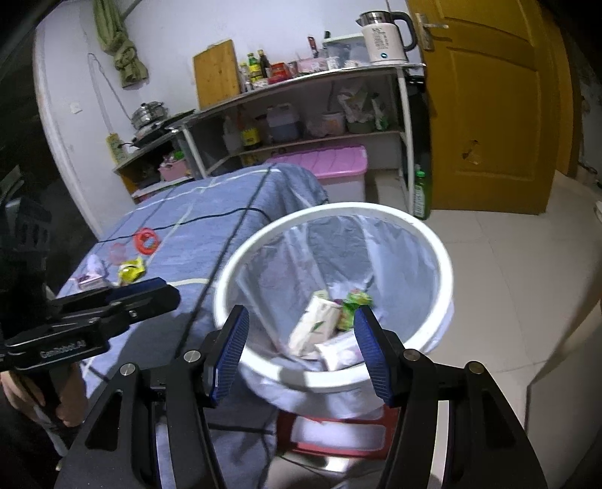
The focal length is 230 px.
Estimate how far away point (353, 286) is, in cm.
37.8
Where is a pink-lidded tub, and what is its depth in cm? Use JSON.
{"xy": [331, 162], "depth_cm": 95.6}
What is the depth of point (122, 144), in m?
1.12
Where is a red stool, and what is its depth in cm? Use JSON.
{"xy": [339, 433], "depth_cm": 29.9}
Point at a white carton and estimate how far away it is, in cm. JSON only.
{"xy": [315, 324], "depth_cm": 29.7}
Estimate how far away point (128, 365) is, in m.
0.06
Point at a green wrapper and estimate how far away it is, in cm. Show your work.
Position in the image: (358, 299)
Edges: (336, 326), (366, 292)
Span in pixels = √((366 − 336)² + (326 − 292)²) = 45 px
True span ≈ 6.2 cm
Depth = focal length × true span ÷ span in pixels = 230 × 6.2 ÷ 45 = 31.7 cm
